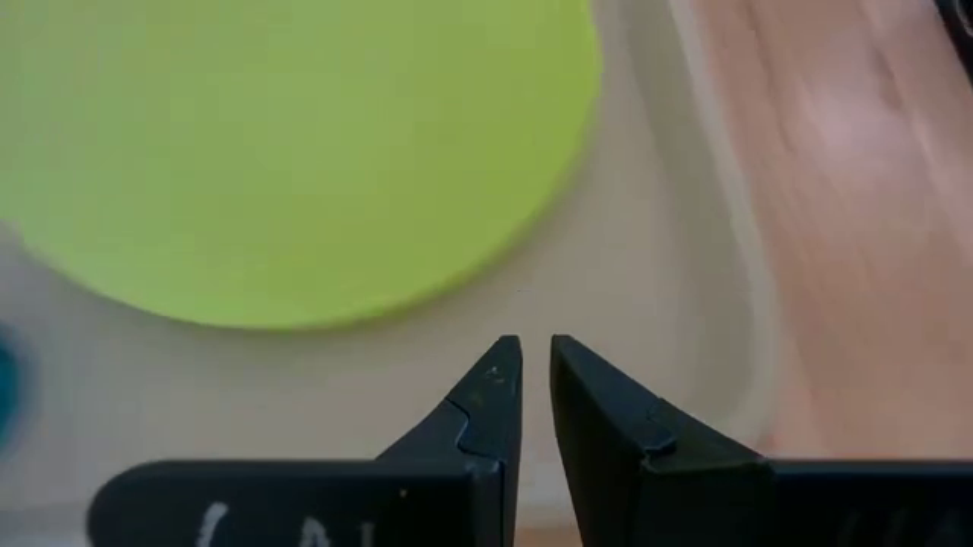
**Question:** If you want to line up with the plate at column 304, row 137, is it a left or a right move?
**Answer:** left

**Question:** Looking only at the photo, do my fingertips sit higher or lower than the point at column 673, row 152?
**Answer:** lower

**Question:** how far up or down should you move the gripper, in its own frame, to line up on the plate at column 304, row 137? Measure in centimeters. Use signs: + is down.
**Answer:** -4.1

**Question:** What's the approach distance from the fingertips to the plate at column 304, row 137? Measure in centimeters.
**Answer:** 11.8

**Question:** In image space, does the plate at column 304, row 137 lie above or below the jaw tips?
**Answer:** above

